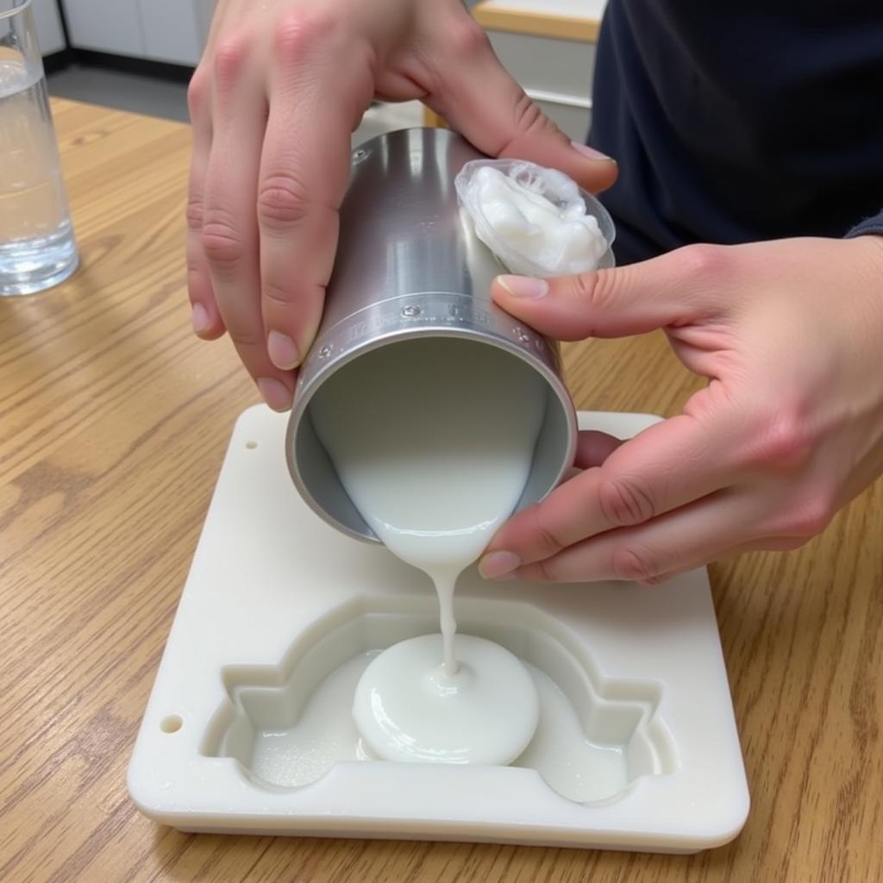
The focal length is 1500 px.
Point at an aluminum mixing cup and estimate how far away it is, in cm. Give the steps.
Position in the image: (413, 302)
Edges: (374, 539), (413, 129)
Apparent size = √((413 − 374)² + (539 − 129)²) = 412 px
Physical size ≈ 12.3 cm
Depth = focal length × physical size / apparent size = 1500 × 12.3 / 412 = 44.8 cm
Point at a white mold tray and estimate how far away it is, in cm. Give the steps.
Position in the image: (371, 600)
Edges: (168, 645), (737, 742)
Apparent size = √((737 − 168)² + (742 − 645)²) = 577 px
Physical size ≈ 18.1 cm
Depth = focal length × physical size / apparent size = 1500 × 18.1 / 577 = 47.1 cm
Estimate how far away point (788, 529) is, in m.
0.451
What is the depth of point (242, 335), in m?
0.487
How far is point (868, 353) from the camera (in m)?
0.443
